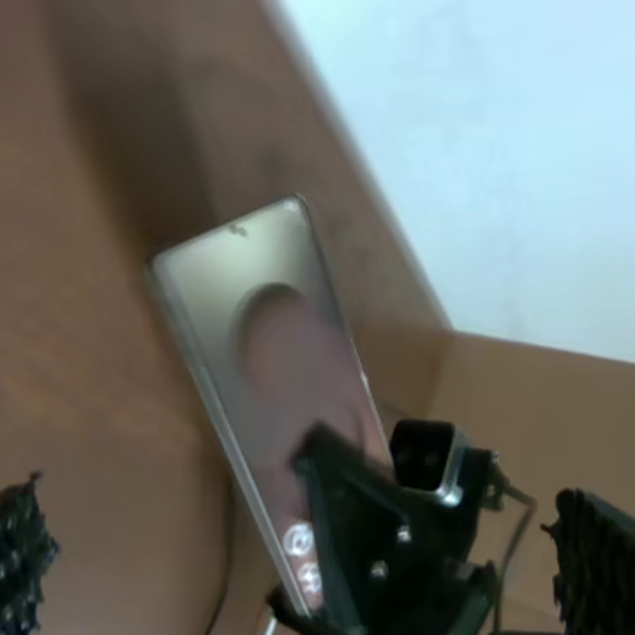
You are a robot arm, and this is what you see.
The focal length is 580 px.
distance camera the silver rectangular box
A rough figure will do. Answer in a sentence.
The camera sees the silver rectangular box at a depth of 22cm.
